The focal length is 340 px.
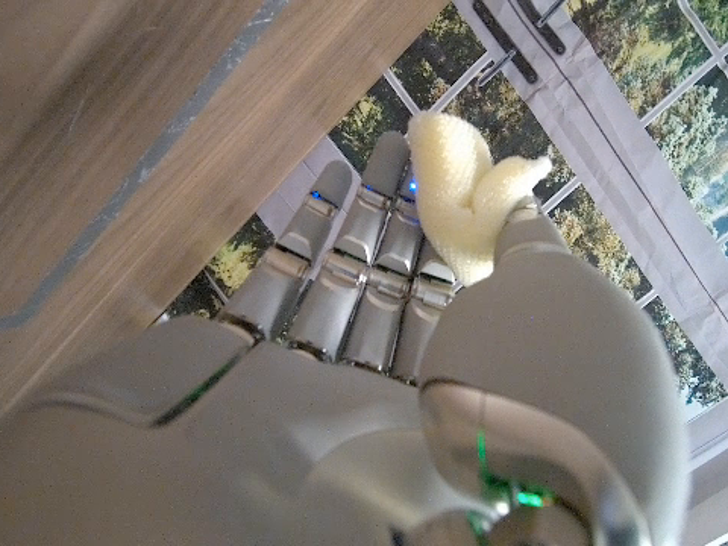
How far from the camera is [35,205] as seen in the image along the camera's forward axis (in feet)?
0.759

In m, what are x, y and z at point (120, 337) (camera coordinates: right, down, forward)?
(-0.338, 0.086, 0.527)

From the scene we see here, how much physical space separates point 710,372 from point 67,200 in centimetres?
76.7

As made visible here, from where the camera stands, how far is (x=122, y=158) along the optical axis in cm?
25.2

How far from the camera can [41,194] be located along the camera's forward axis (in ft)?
0.750

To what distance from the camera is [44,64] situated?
17.2 centimetres

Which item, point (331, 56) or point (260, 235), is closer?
point (331, 56)

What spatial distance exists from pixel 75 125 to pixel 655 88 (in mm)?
591

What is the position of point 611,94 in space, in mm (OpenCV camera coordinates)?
(329, -219, 412)

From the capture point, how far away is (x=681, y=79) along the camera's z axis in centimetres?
39.4

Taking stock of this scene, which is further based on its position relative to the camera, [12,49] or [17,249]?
[17,249]

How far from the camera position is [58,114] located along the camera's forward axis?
19.6 centimetres

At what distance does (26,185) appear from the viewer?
217 millimetres

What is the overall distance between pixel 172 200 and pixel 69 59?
16.7cm

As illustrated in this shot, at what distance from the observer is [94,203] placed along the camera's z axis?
0.879 feet

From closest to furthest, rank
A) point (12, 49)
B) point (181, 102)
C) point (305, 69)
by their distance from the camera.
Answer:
point (12, 49), point (181, 102), point (305, 69)

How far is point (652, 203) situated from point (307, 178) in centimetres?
49.2
